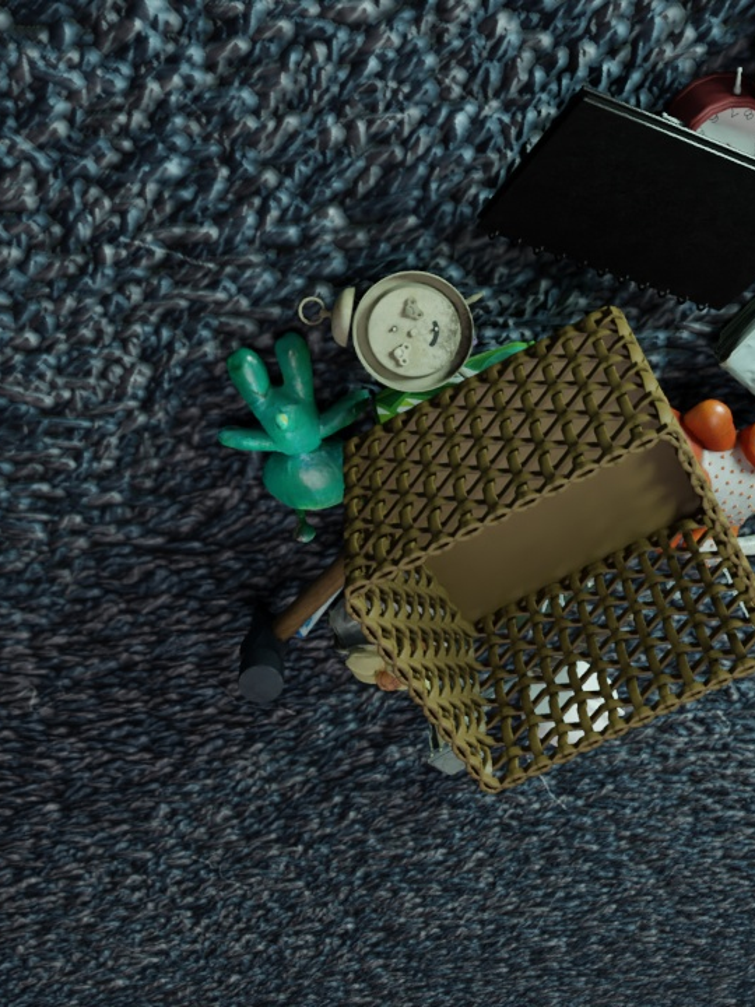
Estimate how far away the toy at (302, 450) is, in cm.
107.5
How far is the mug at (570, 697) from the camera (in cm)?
138.6
